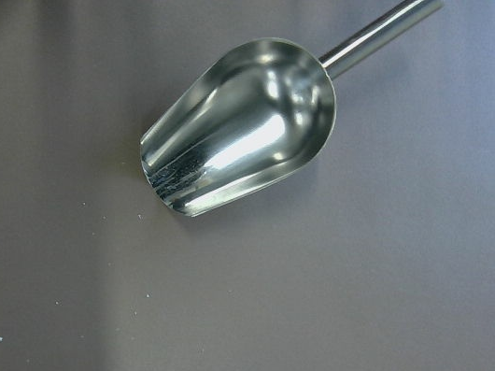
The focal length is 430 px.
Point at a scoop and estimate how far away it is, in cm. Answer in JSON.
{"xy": [254, 120], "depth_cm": 31.6}
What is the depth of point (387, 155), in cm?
34.8
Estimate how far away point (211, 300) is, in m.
0.343
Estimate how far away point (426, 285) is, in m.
0.351
